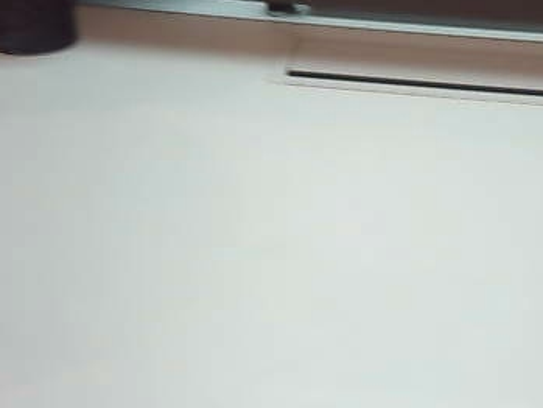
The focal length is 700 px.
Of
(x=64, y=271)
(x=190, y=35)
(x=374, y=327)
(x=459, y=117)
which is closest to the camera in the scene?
(x=374, y=327)

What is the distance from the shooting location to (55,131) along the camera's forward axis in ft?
1.603

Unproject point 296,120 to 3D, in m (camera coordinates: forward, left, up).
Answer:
(0.508, -0.018, 0.060)

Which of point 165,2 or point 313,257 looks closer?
point 313,257

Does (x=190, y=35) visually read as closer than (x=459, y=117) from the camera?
No

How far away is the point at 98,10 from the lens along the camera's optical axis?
2.299ft

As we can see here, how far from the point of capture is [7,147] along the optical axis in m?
0.469

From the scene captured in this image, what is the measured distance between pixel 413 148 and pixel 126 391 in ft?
0.858

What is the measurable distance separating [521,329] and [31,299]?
9.05 inches

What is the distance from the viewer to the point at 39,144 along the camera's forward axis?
1.553ft

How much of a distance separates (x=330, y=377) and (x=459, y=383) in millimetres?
55

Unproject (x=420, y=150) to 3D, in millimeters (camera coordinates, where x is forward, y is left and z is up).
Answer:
(473, -101, 37)

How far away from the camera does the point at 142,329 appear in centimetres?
32.6

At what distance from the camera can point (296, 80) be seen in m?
0.569

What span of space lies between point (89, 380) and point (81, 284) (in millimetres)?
65

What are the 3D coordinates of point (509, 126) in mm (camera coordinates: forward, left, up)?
(502, -174, 57)

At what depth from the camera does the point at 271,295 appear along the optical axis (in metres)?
0.346

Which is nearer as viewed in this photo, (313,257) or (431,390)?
(431,390)

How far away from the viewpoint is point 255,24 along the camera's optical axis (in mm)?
682

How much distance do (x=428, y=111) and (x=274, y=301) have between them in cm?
24.6

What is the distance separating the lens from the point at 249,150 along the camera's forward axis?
1.544 feet

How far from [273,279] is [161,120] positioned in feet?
0.635

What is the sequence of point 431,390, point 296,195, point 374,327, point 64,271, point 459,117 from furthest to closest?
1. point 459,117
2. point 296,195
3. point 64,271
4. point 374,327
5. point 431,390
